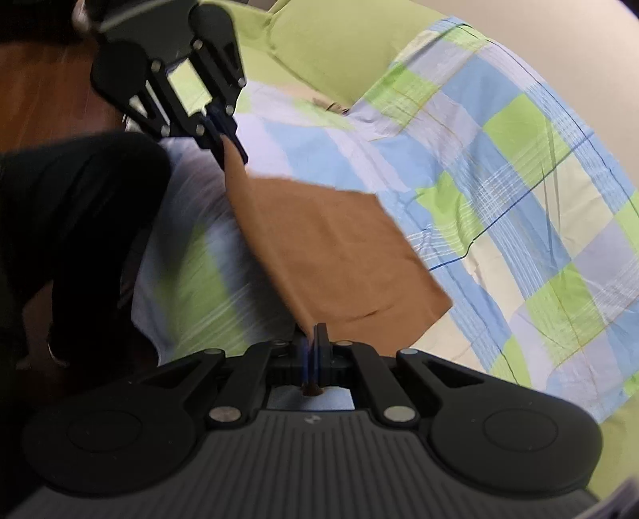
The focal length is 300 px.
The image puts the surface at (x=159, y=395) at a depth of 6 cm.
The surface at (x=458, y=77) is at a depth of 55 cm.
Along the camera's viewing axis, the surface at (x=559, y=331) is 45 cm out.
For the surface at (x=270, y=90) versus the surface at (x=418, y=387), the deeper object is the surface at (x=270, y=90).
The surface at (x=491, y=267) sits 50 cm from the camera.
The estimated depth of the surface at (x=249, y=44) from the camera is 95 cm.
